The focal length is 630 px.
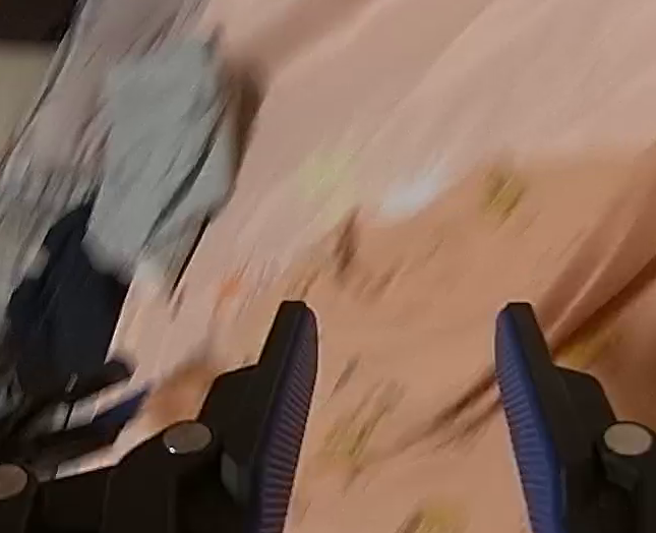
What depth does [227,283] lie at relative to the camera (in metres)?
0.527

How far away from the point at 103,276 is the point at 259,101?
31.2cm

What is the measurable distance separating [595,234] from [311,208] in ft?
0.836

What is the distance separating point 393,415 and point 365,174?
162mm

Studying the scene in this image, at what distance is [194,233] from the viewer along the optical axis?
2.080 ft

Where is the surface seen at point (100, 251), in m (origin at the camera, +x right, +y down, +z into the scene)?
(-0.290, -0.011, 0.758)

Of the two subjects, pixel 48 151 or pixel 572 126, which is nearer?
pixel 572 126

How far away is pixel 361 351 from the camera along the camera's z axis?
1.042 ft

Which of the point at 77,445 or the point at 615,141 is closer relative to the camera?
the point at 615,141

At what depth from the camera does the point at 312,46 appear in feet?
1.760

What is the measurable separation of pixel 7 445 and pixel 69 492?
1.095 feet

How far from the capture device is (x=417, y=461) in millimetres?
255

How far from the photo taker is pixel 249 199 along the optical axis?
0.551 m

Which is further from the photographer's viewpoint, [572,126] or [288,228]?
[288,228]

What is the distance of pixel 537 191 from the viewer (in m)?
0.246

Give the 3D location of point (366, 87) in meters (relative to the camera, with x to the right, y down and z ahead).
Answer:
(0.026, -0.126, 0.428)

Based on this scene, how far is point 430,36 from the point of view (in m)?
0.371

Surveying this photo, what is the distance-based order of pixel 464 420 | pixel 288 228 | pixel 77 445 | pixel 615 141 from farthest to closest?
pixel 288 228 > pixel 77 445 > pixel 464 420 > pixel 615 141

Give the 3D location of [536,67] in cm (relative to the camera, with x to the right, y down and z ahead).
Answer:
(9.8, -9.3, 27.1)

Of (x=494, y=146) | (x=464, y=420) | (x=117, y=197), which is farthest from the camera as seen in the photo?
(x=117, y=197)

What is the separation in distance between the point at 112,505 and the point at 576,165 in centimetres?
21.3

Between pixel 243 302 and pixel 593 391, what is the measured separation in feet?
1.327

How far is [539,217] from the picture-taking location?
0.241 meters
